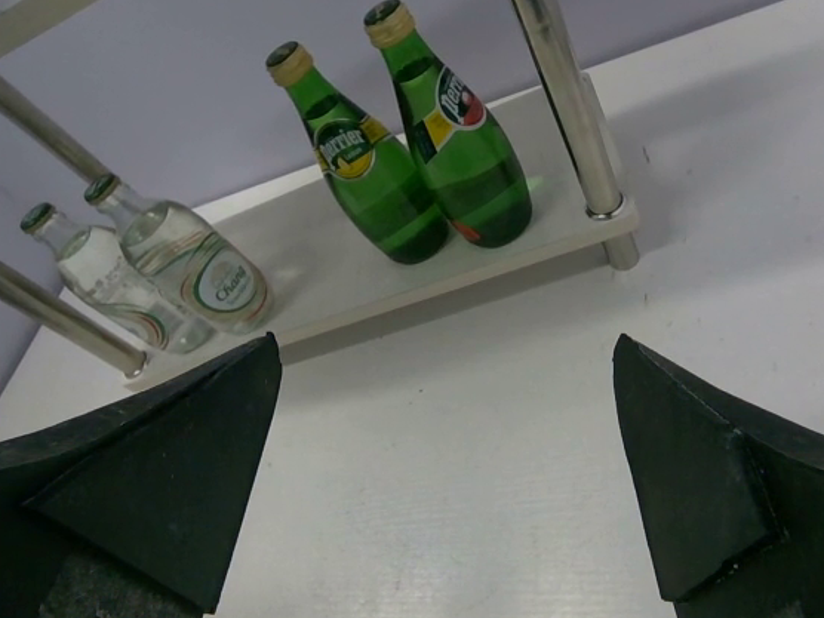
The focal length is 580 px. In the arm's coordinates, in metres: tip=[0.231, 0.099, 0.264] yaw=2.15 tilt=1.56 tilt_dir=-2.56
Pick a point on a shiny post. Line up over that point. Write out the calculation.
Shiny post: at (556, 77)
Spot straight below the gripper: (650, 574)
Gap right in the image ≈ 0.027 m (as if seen from straight overhead; perspective puts the point's pixel left of the landing spot)
Gap up in the image ≈ 0.225 m
Image right, in the arm's axes = (cos(yaw), sin(yaw)) = (cos(2.15), sin(2.15)) = (-0.547, 0.837)
Image up, in the arm's axes = (-sin(yaw), cos(yaw)) = (-0.837, -0.547)
Move = gap right · image right + gap up · image up = 0.027 · (-0.547, 0.837) + 0.225 · (-0.837, -0.547) = (-0.203, -0.100) m
Target = tip + move = (0.231, 0.099) + (-0.203, -0.100) = (0.028, -0.001) m
Length of the move = √((-0.203)² + (-0.100)²) = 0.226 m
Lined up to begin with (within 0.02 m)? 0.226 ≥ 0.02, so no
